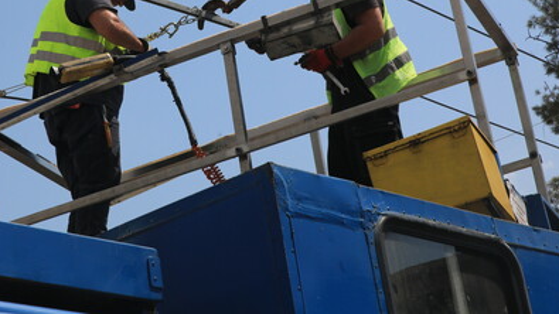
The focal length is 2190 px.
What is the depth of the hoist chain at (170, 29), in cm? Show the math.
Opposite edges: (148, 40), (194, 17)
Physical size ~ 30.6 cm
Size in pixels = sqrt((194 - 148)**2 + (40 - 17)**2) = 51 px
Distance from the camera = focal length * physical size / size in pixels = 2190 * 30.6 / 51 = 1314.0 cm
